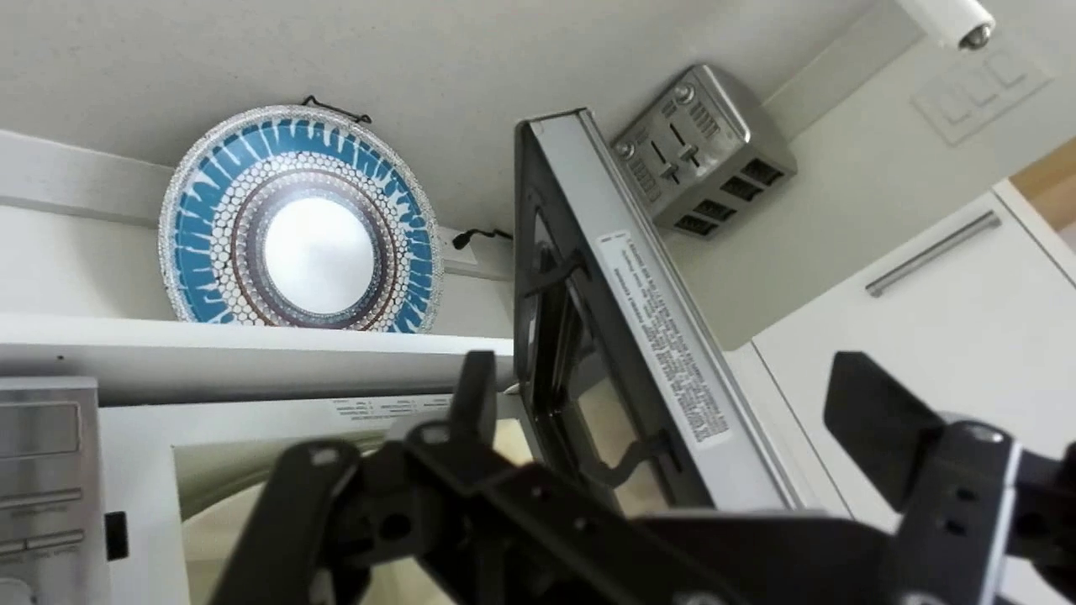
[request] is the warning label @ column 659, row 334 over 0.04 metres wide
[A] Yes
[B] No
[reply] B
